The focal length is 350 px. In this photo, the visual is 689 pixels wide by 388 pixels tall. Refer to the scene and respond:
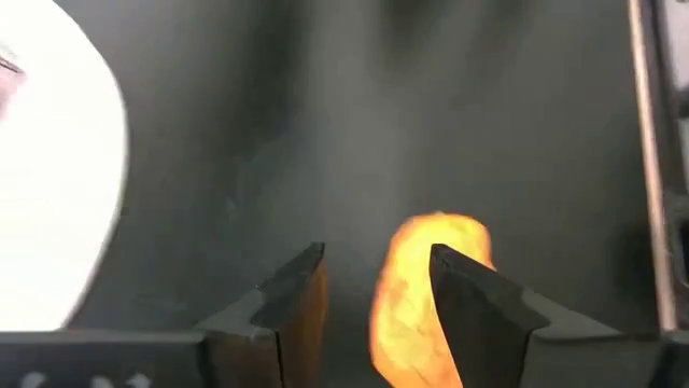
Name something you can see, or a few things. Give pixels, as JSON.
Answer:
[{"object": "ungripped orange fruit", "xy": [423, 291]}]

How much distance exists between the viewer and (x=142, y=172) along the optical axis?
225mm

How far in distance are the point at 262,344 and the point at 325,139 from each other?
0.627 ft

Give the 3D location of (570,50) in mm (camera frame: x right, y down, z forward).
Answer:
(163, -108, 253)

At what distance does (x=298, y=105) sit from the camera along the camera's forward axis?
0.239 metres

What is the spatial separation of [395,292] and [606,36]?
0.255 m

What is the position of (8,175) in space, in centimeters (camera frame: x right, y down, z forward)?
(-21.8, -1.4, 22.1)

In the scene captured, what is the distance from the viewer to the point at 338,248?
21.2 cm

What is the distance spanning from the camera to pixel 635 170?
8.95 inches

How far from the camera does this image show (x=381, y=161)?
0.228 meters

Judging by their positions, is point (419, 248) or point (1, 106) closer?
point (419, 248)

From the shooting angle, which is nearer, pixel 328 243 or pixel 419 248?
pixel 419 248

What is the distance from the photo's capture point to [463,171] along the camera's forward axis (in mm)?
226

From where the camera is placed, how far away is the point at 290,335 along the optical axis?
0.063 meters

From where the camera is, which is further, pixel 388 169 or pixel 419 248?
pixel 388 169

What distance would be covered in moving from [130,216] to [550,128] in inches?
11.05

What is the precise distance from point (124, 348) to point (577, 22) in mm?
333

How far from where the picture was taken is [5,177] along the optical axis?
0.725 feet
